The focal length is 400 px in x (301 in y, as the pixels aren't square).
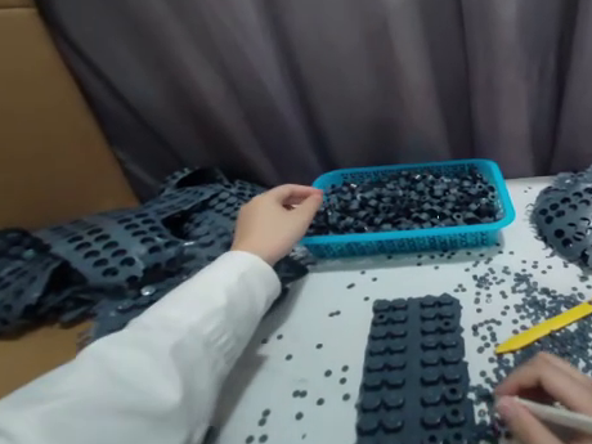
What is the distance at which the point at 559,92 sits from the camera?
450mm

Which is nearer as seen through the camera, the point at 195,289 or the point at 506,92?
the point at 195,289

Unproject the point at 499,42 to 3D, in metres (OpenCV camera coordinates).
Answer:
(0.237, -0.281, 0.401)

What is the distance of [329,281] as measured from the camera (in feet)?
1.755

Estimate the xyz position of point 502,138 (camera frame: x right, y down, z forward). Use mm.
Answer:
(296, -146, 534)

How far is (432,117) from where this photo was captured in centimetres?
52.9

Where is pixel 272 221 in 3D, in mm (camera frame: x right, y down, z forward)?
(-18, -2, 416)

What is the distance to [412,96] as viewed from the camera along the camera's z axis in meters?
0.509

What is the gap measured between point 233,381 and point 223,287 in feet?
0.531

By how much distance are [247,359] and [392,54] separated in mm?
464

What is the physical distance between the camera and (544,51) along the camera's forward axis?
0.408 m

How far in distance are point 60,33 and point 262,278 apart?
558 millimetres

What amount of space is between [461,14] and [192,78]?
0.395 m

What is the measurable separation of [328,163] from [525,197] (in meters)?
0.334

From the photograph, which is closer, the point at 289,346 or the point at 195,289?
the point at 195,289

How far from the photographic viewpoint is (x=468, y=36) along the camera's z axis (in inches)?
15.78

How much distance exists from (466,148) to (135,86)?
0.519 meters

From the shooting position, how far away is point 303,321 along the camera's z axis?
0.499 metres

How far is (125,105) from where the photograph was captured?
71.7cm

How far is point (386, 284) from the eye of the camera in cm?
50.0
